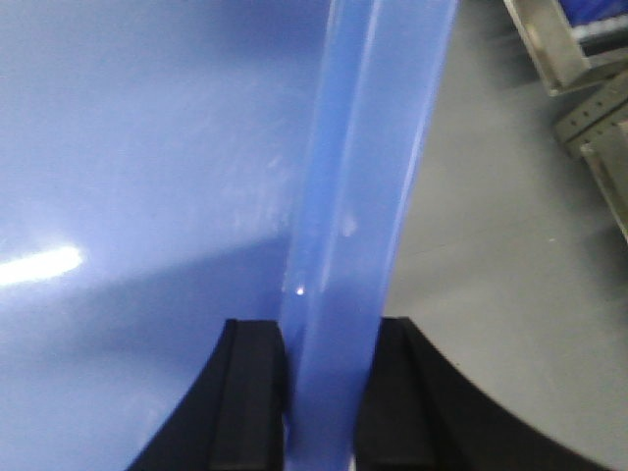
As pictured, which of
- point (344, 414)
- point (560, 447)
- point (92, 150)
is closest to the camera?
point (560, 447)

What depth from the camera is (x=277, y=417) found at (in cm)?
8.3

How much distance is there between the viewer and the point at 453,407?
0.248 ft

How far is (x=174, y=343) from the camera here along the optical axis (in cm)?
14.9

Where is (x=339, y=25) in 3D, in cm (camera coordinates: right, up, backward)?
(0.5, 4.0, -9.9)

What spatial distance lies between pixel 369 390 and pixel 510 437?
2.6cm

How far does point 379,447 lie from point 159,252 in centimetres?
8.8

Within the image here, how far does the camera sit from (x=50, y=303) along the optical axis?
0.470 ft

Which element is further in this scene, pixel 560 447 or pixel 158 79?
pixel 158 79

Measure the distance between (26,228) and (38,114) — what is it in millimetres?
33

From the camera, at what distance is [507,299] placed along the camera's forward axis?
98.3 centimetres

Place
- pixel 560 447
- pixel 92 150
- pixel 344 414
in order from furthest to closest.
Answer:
pixel 92 150, pixel 344 414, pixel 560 447

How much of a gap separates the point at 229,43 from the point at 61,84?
0.156ft

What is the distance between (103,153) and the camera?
0.13 metres

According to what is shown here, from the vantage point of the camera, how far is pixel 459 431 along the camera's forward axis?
70mm

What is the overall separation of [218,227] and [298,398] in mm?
62

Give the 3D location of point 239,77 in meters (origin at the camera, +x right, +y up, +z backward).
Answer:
(-0.021, 0.041, -0.140)

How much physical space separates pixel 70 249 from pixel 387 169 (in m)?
0.10

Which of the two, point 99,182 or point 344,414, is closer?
point 344,414

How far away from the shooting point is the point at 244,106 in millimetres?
143

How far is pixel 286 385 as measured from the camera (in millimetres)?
100

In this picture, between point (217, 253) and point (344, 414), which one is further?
point (217, 253)

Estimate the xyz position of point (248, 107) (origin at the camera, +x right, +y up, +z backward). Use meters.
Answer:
(-0.019, 0.033, -0.143)
